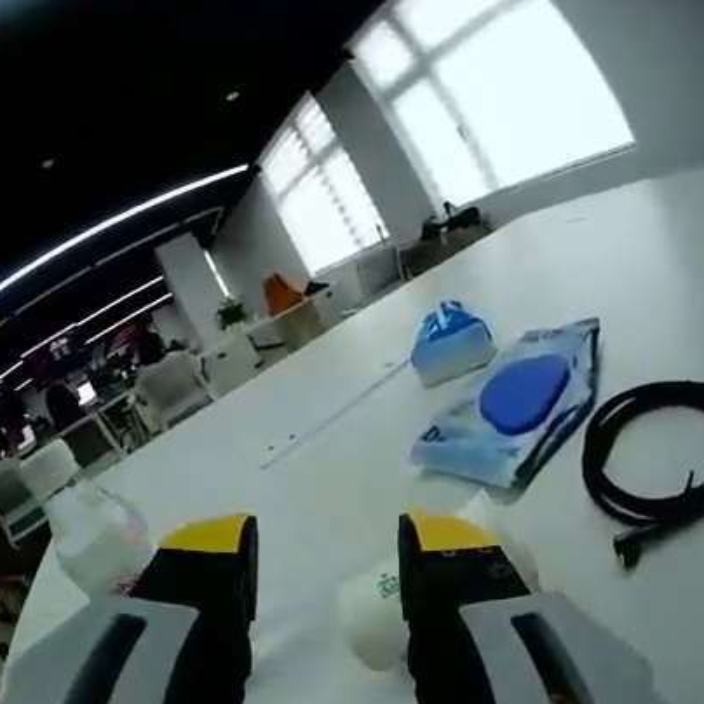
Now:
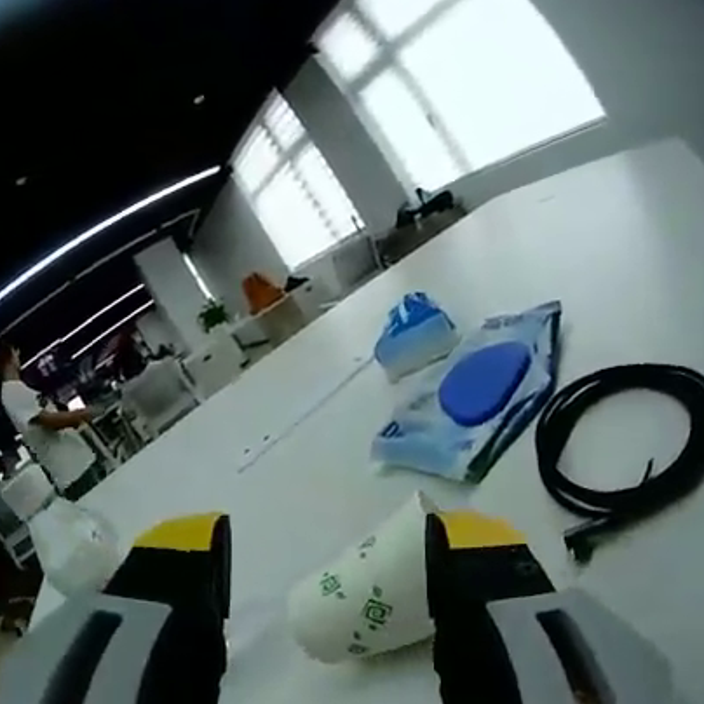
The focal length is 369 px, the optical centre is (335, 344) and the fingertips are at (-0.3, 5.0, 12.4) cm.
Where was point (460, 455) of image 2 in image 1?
[507, 462]
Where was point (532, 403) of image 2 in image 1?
[574, 415]
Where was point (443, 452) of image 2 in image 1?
[488, 458]
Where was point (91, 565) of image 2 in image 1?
[114, 555]
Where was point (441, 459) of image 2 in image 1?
[486, 465]
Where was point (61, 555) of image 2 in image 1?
[81, 540]
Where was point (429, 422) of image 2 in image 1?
[470, 429]
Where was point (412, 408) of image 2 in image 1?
[452, 414]
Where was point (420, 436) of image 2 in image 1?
[461, 442]
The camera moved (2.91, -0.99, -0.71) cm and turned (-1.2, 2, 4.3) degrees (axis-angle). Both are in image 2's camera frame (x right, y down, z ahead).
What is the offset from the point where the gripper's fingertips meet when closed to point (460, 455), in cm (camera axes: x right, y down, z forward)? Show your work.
Match in image 1: (507, 462)
Lens distortion: too large to triangulate
Depth by eye ≈ 24.3 cm
Right of the camera ≈ 8.9 cm
Down from the camera ≈ 7.9 cm
From the fingertips = (right, down, depth) − fingertips = (8.9, 7.9, 24.3) − (-0.3, 5.0, 12.4) = (9.2, 2.9, 11.9) cm
Between the fingers? no
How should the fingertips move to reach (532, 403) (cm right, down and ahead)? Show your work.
Match in image 1: (574, 415)
Lens distortion: too large to triangulate
Depth by eye ≈ 25.6 cm
Right of the camera ≈ 15.4 cm
Down from the camera ≈ 4.6 cm
From the fingertips = (right, down, depth) − fingertips = (15.4, 4.6, 25.6) − (-0.3, 5.0, 12.4) = (15.7, -0.4, 13.2) cm
Between the fingers? no
